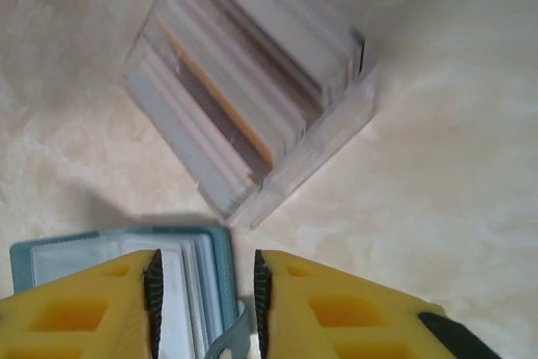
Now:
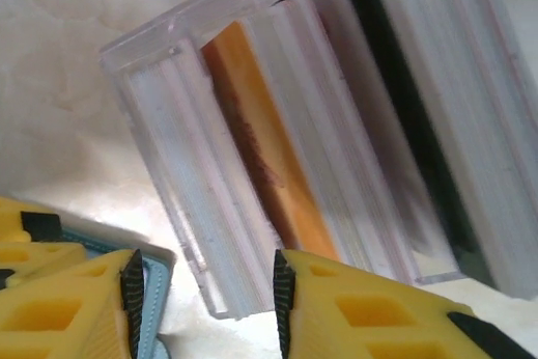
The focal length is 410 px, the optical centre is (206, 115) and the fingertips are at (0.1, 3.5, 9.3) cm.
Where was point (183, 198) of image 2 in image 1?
[166, 131]
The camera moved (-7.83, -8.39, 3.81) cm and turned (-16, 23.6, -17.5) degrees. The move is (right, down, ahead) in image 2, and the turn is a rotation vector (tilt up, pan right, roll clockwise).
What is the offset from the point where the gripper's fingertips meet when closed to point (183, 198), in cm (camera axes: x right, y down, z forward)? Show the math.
In image 1: (166, 131)
Lens distortion: small
Without the rotation = (166, 131) rotated by (16, -23.6, 17.5) degrees = (-10, -36)
Shift in y = -36 - 198 = -234 px
Pixels from centre = -36 - 115 = -151 px
Depth = (focal length * move down - pixels from centre * move ahead) / shift = (410 * (-8.39) - (-151) * 3.81) / (-234) = (-3439.9 - (-575.31)) / (-234) = -2864.59 / (-234) = 12.2 cm
Right of the camera = (x - centre x) * depth / focal length = (183 - 206) * 12.2 / 410 = -0.7 cm
Down from the camera = (y - centre y) * depth / focal length = (198 - 115) * 12.2 / 410 = 2.5 cm
From the fingertips = (right, down, depth) - fingertips = (-0.7, 2.5, 12.2) - (0.1, 3.5, 9.3) = (-0.8, -1.0, 2.9) cm
Between the fingers? no
